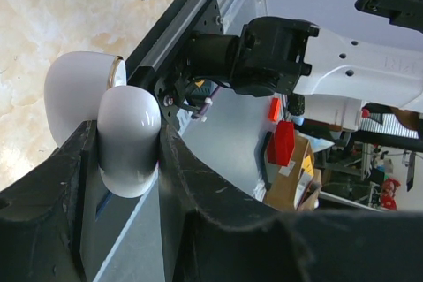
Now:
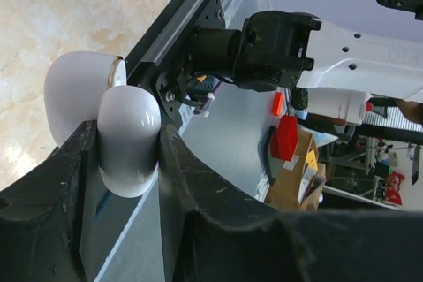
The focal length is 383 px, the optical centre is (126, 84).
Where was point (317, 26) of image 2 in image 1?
[315, 33]
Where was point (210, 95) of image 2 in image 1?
[208, 100]
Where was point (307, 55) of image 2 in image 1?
[305, 60]
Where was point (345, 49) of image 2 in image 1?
[342, 55]
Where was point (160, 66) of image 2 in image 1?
[158, 71]
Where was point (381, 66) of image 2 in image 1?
[378, 73]
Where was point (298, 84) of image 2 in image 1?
[295, 90]
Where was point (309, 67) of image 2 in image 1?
[307, 72]
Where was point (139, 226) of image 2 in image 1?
[136, 230]
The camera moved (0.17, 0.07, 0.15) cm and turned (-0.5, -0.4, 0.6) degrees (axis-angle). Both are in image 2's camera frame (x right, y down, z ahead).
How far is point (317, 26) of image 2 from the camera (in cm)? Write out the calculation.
Same point in image 1: (315, 33)
Lens distortion: small
Corrected for the turn = (315, 33) rotated by (0.5, 0.4, -0.6) degrees = (318, 27)
Shift in x = 318 - 317 = 1 px, too small to triangulate
Depth by eye: about 40.7 cm
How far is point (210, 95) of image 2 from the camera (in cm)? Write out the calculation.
Same point in image 1: (208, 100)
Lens distortion: small
Corrected for the turn = (208, 100) rotated by (0.5, 0.4, -0.6) degrees = (211, 96)
Shift in x = 211 - 210 = 1 px, too small to triangulate
Depth by eye: about 57.3 cm
